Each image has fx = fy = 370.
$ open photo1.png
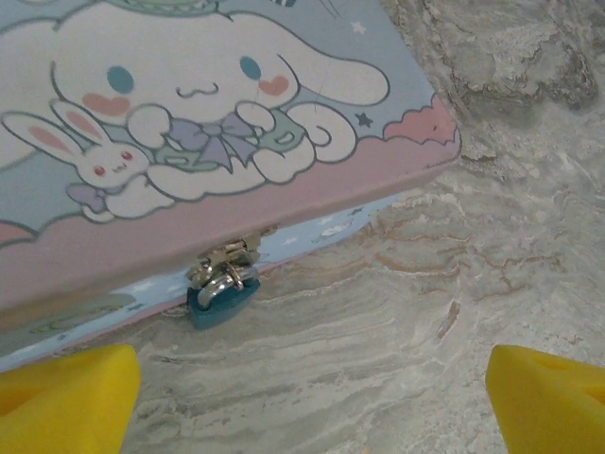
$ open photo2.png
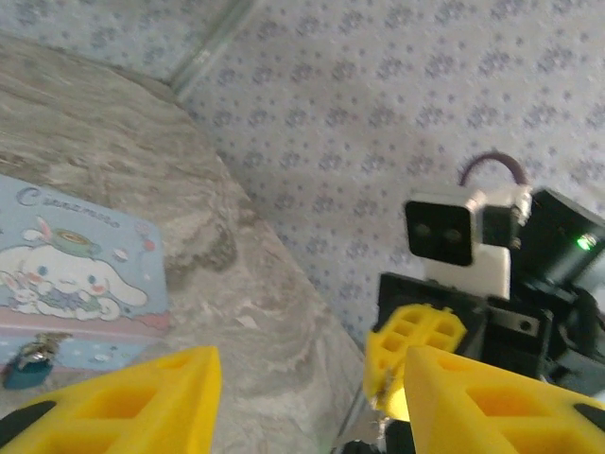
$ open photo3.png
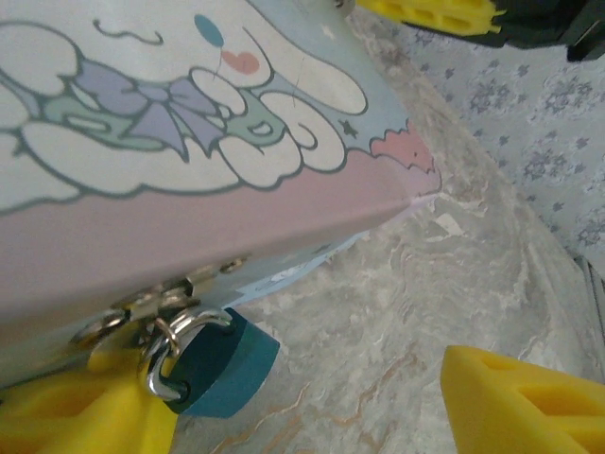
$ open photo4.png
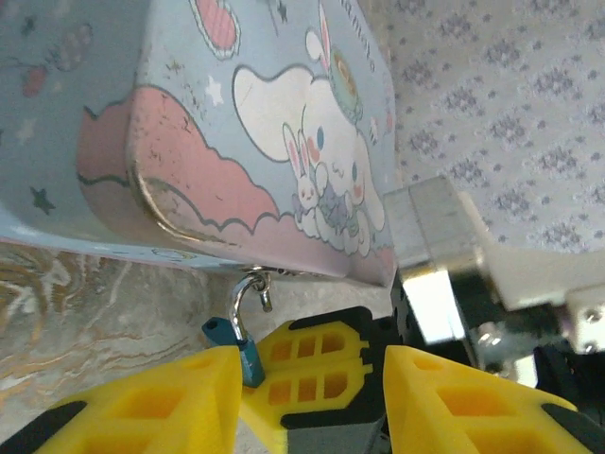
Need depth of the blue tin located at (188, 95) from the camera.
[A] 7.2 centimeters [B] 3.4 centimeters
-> [A]
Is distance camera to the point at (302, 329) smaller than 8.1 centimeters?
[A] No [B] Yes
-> [A]
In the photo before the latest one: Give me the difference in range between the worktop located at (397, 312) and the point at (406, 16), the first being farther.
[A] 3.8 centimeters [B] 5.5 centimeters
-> [B]
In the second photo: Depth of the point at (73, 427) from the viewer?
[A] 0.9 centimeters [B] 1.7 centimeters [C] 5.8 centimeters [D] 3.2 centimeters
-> [C]
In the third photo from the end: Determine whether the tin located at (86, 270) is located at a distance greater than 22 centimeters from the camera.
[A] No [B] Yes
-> [B]
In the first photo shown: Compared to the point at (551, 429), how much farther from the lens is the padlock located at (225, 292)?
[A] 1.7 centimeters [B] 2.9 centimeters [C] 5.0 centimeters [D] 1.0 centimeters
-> [C]
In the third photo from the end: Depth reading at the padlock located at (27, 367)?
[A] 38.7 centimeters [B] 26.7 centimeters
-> [B]
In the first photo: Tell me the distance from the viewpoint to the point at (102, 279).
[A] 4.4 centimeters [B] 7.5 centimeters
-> [B]
